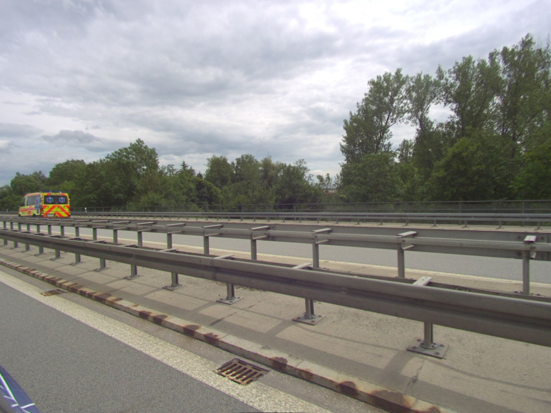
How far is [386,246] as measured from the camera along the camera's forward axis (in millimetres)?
4998

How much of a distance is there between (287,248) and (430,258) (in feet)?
11.4

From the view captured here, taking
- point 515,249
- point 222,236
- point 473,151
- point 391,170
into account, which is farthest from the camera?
point 391,170

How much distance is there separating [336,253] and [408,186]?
30.8m

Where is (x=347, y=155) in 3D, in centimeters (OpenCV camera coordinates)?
(1107, -770, 5284)

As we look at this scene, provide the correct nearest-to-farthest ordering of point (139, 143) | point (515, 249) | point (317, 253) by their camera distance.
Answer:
1. point (515, 249)
2. point (317, 253)
3. point (139, 143)

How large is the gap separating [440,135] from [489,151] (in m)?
23.9

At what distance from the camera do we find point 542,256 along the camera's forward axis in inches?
141

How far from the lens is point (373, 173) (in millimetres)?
39686

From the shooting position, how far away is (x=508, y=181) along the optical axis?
3420cm

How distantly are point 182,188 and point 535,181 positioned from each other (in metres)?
53.8

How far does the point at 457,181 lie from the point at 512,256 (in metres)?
33.0

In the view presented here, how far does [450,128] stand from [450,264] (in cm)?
5558

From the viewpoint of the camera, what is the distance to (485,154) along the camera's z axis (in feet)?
113

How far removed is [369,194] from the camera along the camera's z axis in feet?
116

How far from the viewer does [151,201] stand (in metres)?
50.5

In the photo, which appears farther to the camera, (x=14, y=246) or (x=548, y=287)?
(x=14, y=246)

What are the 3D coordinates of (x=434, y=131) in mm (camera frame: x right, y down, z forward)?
(25019, -11516, 54321)

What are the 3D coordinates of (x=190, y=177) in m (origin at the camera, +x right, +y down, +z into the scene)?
(-18.12, -6.03, 73.10)

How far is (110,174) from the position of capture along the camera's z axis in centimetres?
6672

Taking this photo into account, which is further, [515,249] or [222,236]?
[222,236]

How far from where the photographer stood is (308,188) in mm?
70626

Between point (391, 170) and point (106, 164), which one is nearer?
point (391, 170)
